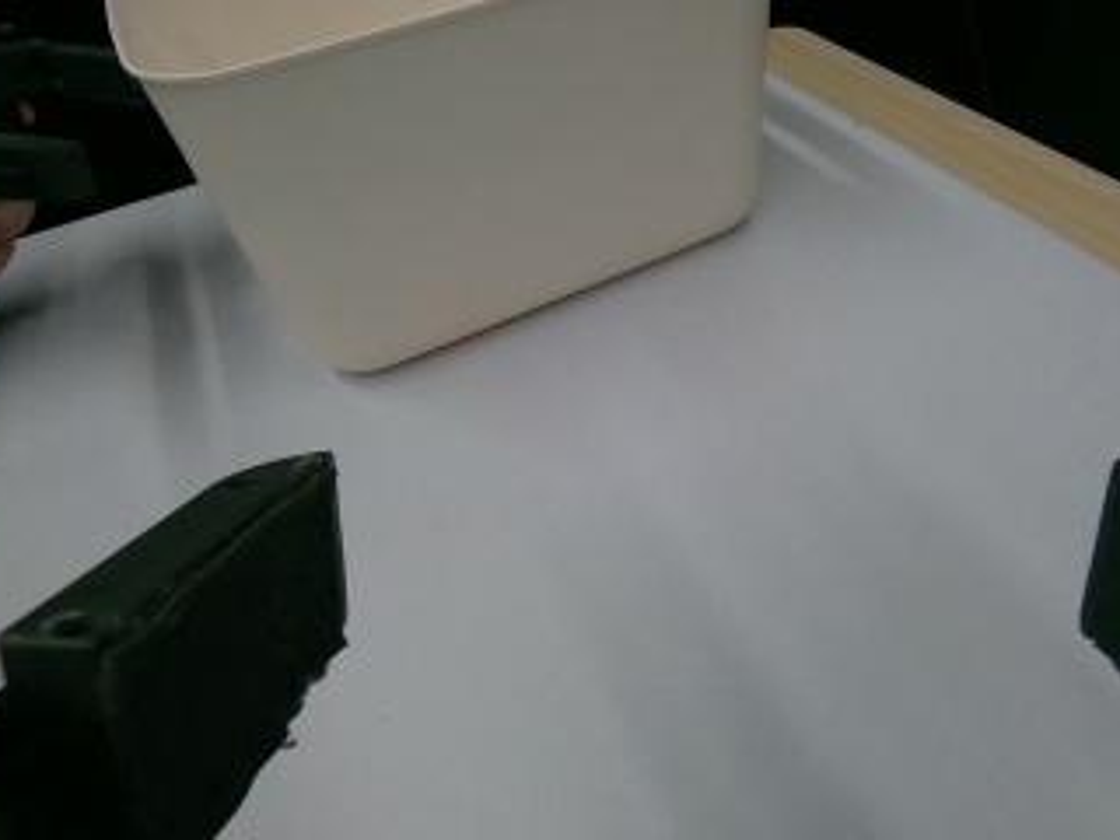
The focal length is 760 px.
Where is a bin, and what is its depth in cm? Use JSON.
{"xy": [474, 159], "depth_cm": 30.0}
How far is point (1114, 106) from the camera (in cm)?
130.4
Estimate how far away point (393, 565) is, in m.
0.287
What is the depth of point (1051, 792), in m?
0.214
